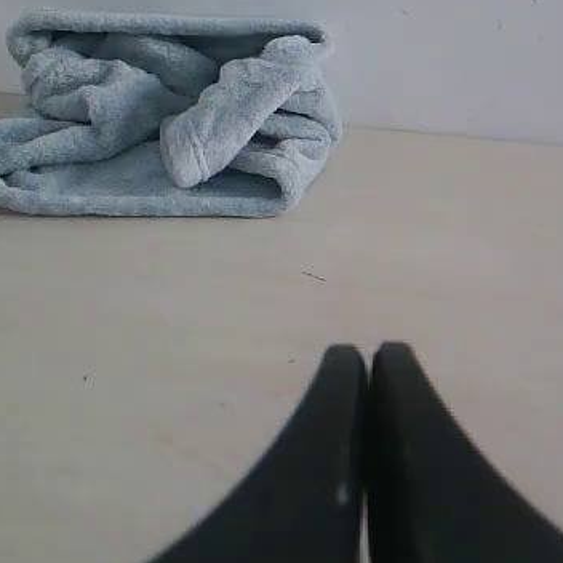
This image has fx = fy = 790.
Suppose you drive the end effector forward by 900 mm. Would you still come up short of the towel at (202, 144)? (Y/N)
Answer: N
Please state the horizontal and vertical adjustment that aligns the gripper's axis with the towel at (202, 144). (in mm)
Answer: left: 115 mm / down: 89 mm
